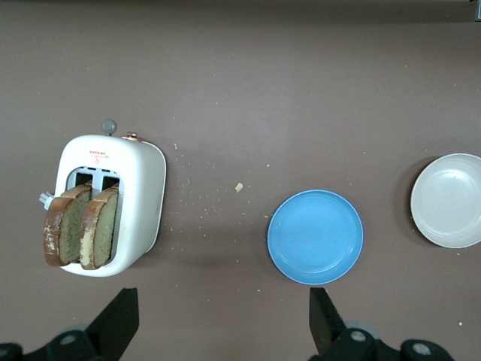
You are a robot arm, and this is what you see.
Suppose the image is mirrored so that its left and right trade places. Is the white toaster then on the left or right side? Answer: right
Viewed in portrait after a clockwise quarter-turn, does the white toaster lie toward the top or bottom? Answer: top
